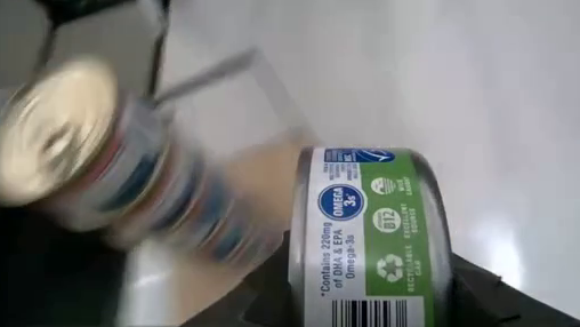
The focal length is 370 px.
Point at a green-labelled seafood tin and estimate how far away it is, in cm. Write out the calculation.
Pixel: (370, 267)
Opposite edges: (289, 268), (450, 268)
Size in the image = 450 - 289 = 161 px
True size: about 3.4 cm
Depth = focal length * true size / size in the image = 370 * 3.4 / 161 = 7.8 cm
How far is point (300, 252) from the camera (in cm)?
8.0
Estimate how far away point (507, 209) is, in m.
0.400
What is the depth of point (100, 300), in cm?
48.9
